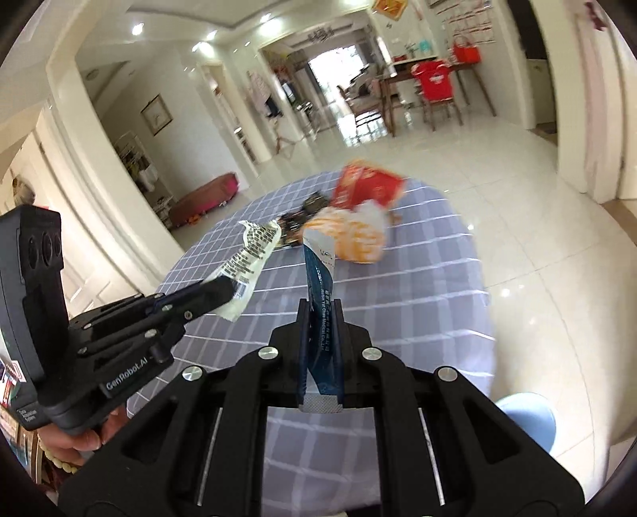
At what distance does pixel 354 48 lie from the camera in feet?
11.936

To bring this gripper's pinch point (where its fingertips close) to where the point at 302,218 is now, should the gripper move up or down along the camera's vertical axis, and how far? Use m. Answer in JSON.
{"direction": "up", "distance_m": 0.076}

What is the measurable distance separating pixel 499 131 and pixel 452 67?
95.7 centimetres

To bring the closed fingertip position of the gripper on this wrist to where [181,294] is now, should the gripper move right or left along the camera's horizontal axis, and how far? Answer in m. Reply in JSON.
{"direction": "left", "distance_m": 0.075}

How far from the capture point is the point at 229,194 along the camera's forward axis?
10.066ft

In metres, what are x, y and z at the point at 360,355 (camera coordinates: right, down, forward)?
(0.014, 0.039, 0.080)

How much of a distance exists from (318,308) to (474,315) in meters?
0.145

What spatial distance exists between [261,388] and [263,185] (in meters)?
3.221

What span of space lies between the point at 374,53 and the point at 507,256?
4522 millimetres

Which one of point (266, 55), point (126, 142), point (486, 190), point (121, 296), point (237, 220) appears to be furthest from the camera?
point (266, 55)

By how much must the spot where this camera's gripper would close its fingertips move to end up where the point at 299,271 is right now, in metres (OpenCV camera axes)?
(-0.027, -0.004, 0.171)

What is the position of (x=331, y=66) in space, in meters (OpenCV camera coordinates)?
(0.204, -3.513, 3.911)

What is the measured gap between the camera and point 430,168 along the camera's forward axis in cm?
178.1

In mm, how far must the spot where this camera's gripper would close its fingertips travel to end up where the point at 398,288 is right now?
119

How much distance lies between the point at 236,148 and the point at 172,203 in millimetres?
1354

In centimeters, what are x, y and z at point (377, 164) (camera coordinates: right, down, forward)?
(53.2, -75.3, 218.8)

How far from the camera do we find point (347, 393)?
0.065m

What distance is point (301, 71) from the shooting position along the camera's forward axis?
13.152 ft

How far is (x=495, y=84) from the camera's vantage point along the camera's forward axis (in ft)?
5.893

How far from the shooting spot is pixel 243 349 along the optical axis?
22.9 cm

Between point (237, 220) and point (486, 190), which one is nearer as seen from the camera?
point (237, 220)

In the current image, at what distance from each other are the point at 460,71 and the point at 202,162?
391.0 centimetres

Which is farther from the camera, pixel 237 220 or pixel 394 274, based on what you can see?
pixel 237 220

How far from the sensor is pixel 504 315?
72.8 centimetres

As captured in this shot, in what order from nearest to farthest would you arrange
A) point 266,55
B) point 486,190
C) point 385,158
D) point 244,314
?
point 244,314, point 486,190, point 385,158, point 266,55

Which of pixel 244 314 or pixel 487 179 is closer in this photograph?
pixel 244 314

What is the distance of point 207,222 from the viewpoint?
2952 millimetres
